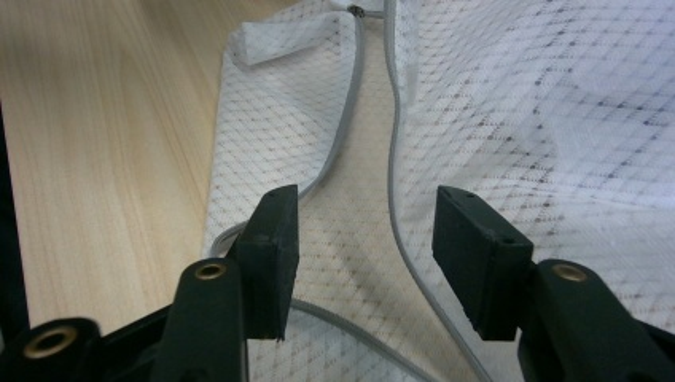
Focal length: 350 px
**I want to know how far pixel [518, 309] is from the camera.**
approx. 73 mm

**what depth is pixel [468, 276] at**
approx. 80 mm

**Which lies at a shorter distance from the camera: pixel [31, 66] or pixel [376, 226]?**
pixel [376, 226]

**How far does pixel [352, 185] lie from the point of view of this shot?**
approx. 165 mm

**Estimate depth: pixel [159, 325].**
approx. 67 mm

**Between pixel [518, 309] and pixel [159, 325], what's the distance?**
approx. 73 mm

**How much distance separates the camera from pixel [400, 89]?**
approx. 201 mm

